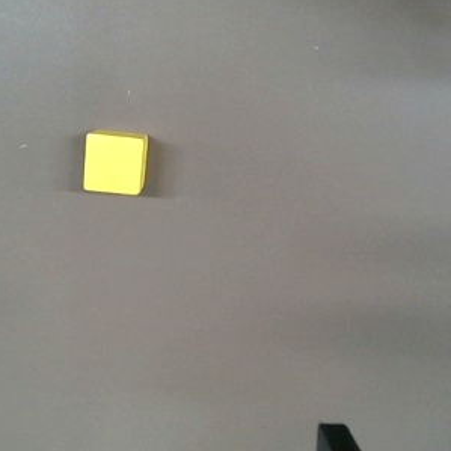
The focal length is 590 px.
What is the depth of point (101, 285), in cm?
58.3
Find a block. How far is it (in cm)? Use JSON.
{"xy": [113, 163], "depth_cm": 50.2}
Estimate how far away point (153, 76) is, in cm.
53.3
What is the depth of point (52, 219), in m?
0.57
